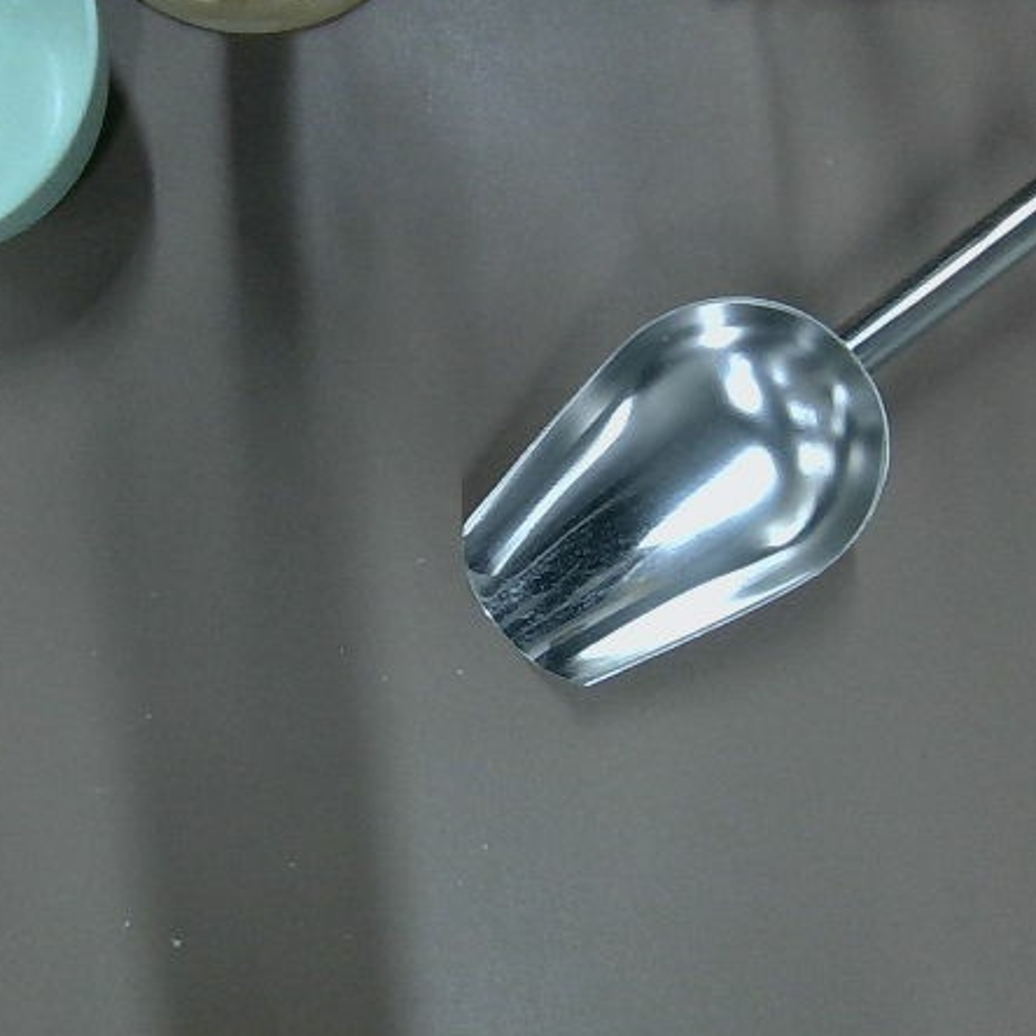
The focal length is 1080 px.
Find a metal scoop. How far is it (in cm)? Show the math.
Pixel: (712, 470)
Opposite edges: (754, 299), (865, 520)
Span in pixels = sqrt((865 - 754)^2 + (520 - 299)^2) = 247 px
True span: about 7.9 cm
Distance from the camera = focal length * true span / span in pixels = 1080 * 7.9 / 247 = 34.5 cm
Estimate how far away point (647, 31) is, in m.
0.385
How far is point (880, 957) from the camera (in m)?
0.379
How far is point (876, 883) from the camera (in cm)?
38.0
